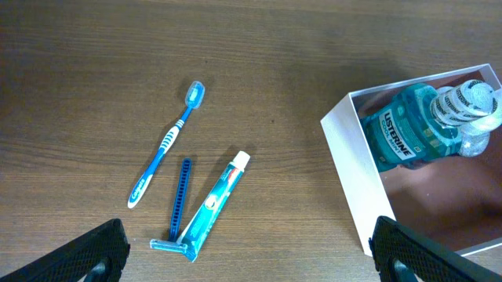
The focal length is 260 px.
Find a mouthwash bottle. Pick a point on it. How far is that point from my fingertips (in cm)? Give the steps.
Where the fingertips would meet: at (248, 231), depth ≈ 9.5 cm
Mouthwash bottle: at (412, 132), depth ≈ 24.5 cm
Forward = object depth - fingertip depth = 24.5 - 9.5 = 15.0 cm
Right of the fingertips ≈ 15.7 cm
Down from the fingertips ≈ -4.2 cm
Distance = √(forward² + right² + down²) = √(15.0² + 15.7² + (-4.2)²) = 22.1 cm
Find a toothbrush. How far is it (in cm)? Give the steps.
Location: (196, 90)
Opposite edges: (132, 207), (201, 84)
Size in the image = √((201 - 132)² + (207 - 84)²) = 141 px
Actual size ≈ 18.3 cm
Distance = focal length × actual size / size in the image = 260 × 18.3 / 141 = 33.7 cm
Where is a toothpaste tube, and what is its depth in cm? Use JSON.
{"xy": [187, 246], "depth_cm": 30.0}
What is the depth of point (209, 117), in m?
0.363
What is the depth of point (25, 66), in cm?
36.3
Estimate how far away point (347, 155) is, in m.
0.311
